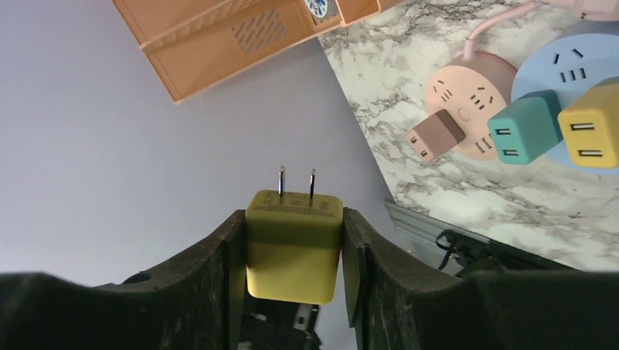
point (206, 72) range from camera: 50.6 centimetres.
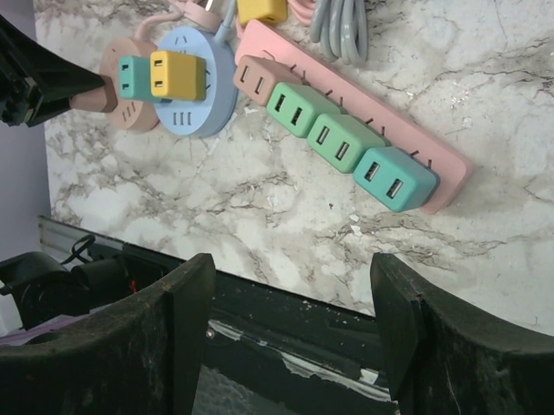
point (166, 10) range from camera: 46.4 centimetres.
